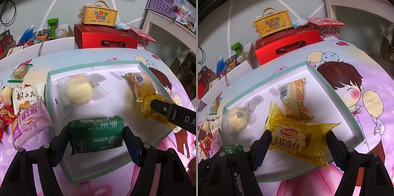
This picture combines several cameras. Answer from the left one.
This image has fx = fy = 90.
Question: The cookie seen at x=19, y=72 is further than the green packet seen at x=96, y=128 by how much, in centimetres? No need to be exact. Write numbers in words.
Answer: Ten centimetres

Question: The red gift box seen at x=105, y=39 is further than the purple packet seen at x=31, y=120 by how much, in centimetres? No need to be exact. Write numbers in words.
Answer: Twenty-eight centimetres

Question: The barcode seen at x=138, y=77 is further than the spot at pixel x=139, y=163 by how much, in centimetres? No need to be exact. Write numbers in words.
Answer: Fifteen centimetres

Question: The spot at pixel x=43, y=93 is further than the spot at pixel x=95, y=152 by how much, in centimetres? No need to be exact. Write numbers in words.
Answer: Four centimetres

